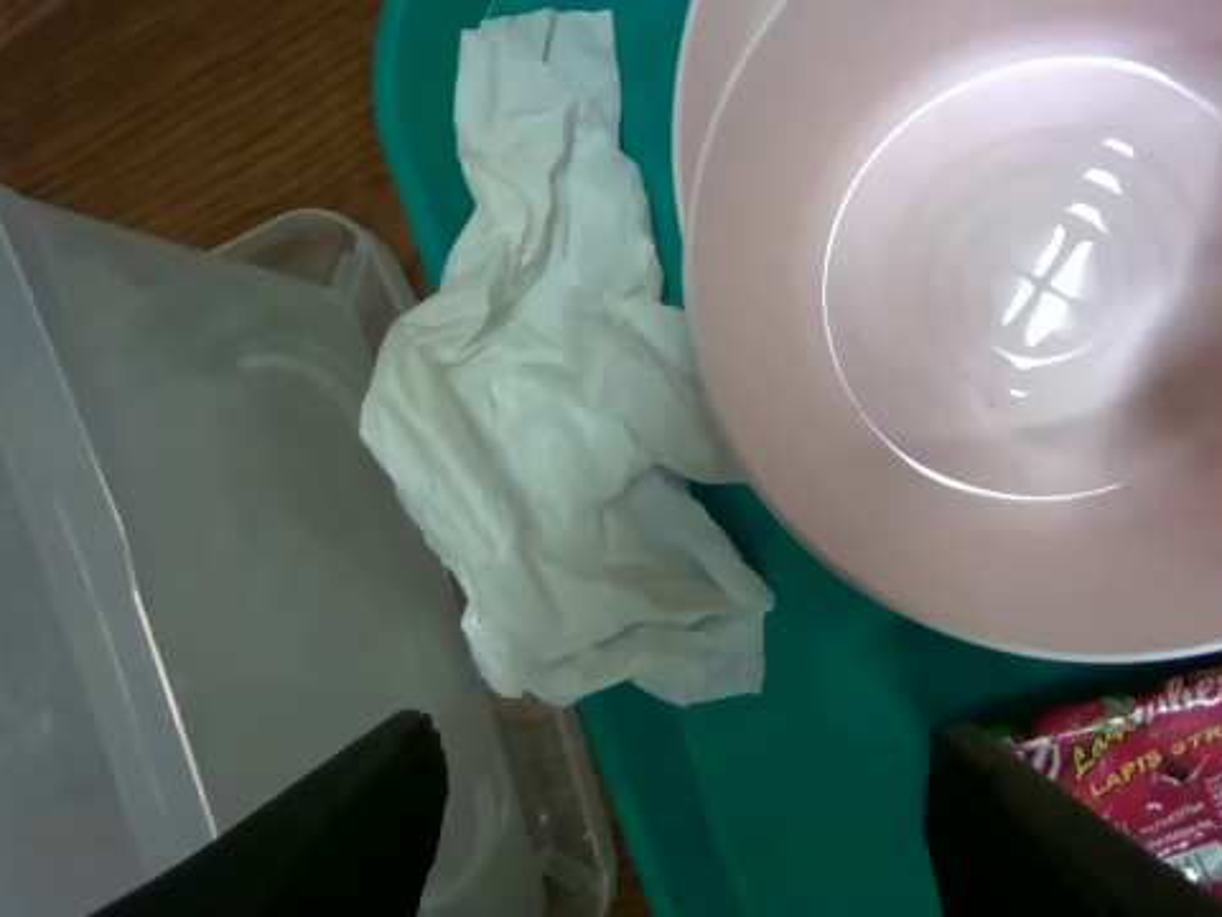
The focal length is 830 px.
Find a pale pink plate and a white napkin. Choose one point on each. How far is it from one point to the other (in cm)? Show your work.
Pale pink plate: pixel (1045, 199), depth ≈ 16.0 cm
White napkin: pixel (540, 431), depth ≈ 16.4 cm
Gap across the image ≈ 10.8 cm
Depth gap = 16.4 - 16.0 = 0.4 cm
Straight-line distance = sqrt(gap across the image^2 + depth gap^2) = sqrt(10.8^2 + 0.4^2) = 10.8 cm
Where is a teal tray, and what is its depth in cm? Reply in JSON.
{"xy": [767, 785], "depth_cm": 18.9}
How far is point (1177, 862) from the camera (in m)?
0.156
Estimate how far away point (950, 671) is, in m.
0.176
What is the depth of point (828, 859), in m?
0.186
